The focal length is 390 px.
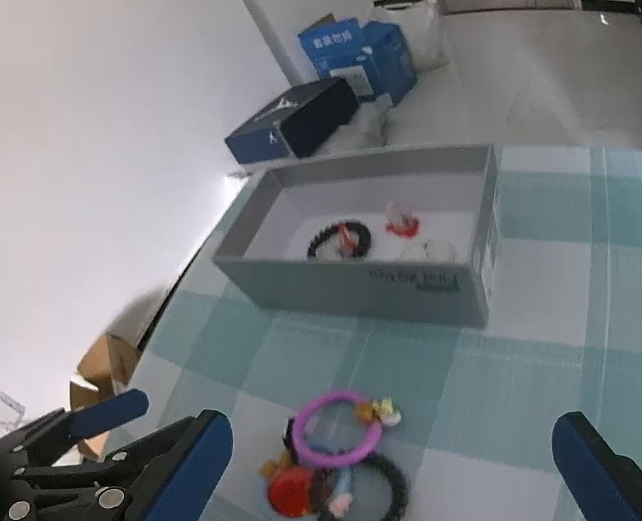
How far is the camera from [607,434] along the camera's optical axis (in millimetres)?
137

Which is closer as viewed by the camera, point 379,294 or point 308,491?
point 308,491

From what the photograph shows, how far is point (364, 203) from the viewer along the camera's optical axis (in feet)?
1.011

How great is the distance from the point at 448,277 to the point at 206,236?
1.086 meters

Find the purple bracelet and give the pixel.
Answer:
(340, 428)

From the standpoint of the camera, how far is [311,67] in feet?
4.635

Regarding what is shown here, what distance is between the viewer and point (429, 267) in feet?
0.592

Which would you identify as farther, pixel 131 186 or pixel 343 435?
pixel 131 186

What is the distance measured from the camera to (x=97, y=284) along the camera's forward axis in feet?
3.047

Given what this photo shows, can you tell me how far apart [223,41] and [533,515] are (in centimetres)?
134.5

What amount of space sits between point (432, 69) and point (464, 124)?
20.92 inches

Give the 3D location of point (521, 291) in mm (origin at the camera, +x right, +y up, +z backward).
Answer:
(121, -17, -213)

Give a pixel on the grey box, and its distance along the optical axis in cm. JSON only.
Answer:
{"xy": [359, 283], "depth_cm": 21.9}

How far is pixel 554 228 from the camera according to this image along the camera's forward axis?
0.227 m

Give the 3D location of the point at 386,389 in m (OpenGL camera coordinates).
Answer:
(0.037, -0.076, -0.216)

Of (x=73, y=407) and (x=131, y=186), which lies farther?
(x=131, y=186)

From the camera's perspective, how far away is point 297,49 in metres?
1.350

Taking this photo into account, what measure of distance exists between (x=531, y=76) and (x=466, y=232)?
130.4 cm

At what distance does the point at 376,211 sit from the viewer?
12.16 inches
